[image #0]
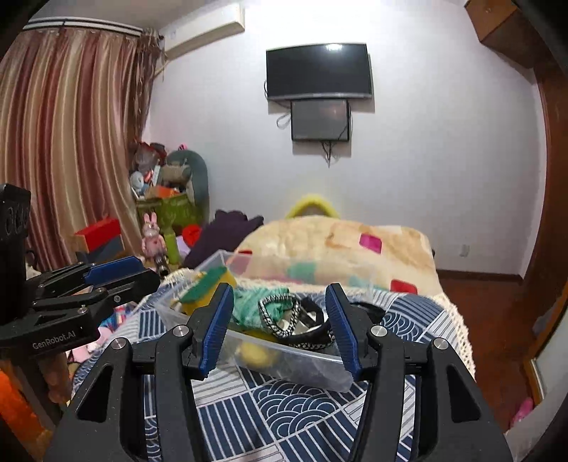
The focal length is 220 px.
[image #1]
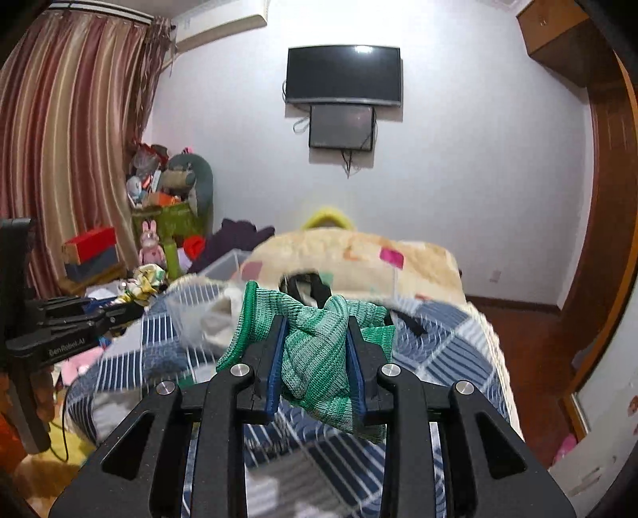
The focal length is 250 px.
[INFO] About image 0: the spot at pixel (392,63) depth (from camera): 40.2 in.
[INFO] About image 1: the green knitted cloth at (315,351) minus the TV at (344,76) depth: -42.7 in.
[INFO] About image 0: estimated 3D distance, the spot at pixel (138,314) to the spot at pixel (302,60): 65.2 in.
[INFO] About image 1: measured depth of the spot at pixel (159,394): 2.4 in.
